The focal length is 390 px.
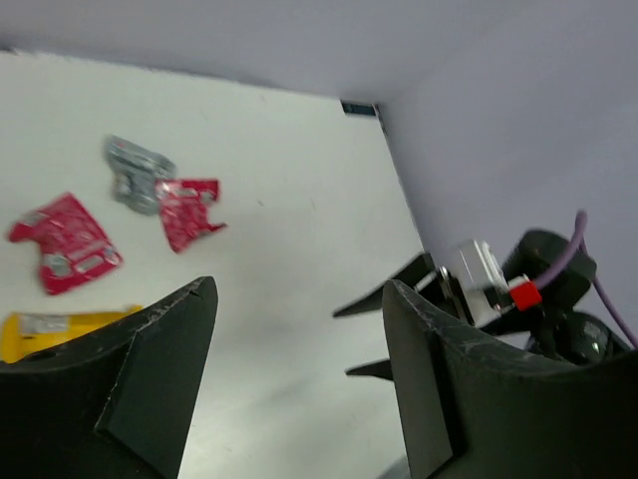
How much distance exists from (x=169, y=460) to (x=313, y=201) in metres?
0.62

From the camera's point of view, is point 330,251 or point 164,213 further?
point 330,251

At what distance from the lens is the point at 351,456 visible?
2.017 feet

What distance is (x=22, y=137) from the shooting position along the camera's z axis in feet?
1.49

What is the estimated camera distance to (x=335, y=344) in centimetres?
65.6

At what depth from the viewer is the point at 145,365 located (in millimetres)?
90

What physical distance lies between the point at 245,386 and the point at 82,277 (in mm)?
253

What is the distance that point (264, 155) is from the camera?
67.3 cm

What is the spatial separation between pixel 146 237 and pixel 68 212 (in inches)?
3.68

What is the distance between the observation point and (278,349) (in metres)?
0.59

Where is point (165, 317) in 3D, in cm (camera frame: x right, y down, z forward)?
(-3.9, 2.0, 10.3)

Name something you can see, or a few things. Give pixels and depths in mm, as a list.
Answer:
- red packets (65, 242): 434 mm
- grey wrapper (135, 173): 511 mm
- yellow packet (51, 327): 403 mm

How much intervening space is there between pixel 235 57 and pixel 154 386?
631mm

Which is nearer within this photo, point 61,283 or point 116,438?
point 116,438

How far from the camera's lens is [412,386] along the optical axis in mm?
106

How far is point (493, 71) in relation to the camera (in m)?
0.76

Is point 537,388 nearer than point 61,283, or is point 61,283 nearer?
point 537,388

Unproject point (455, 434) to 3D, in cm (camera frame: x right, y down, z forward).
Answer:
(2.8, 3.7, 7.4)
